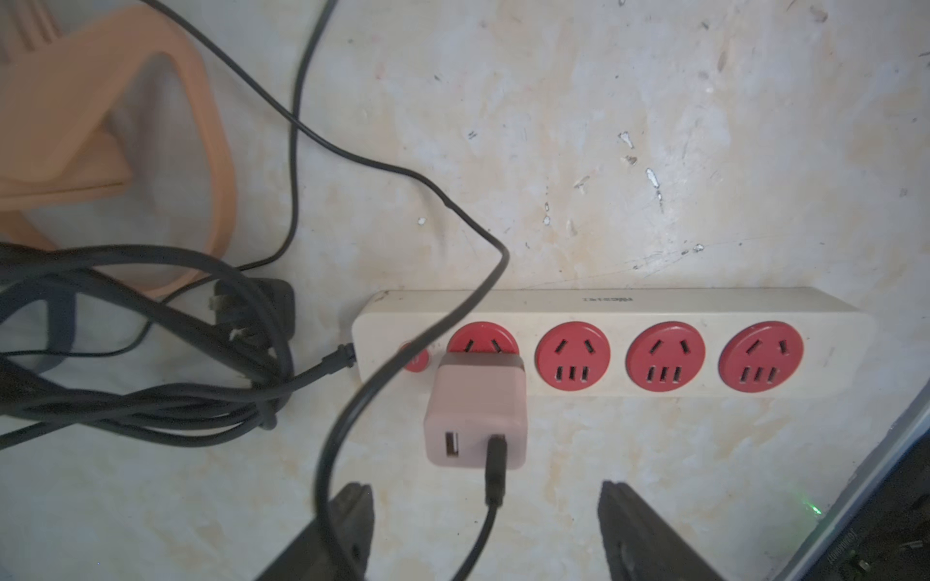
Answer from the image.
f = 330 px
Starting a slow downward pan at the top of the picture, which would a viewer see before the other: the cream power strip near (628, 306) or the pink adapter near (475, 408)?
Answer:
the cream power strip
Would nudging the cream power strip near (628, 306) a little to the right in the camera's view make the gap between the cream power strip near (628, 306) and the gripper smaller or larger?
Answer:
larger
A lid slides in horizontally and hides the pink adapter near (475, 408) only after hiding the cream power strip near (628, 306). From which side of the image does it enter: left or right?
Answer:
right
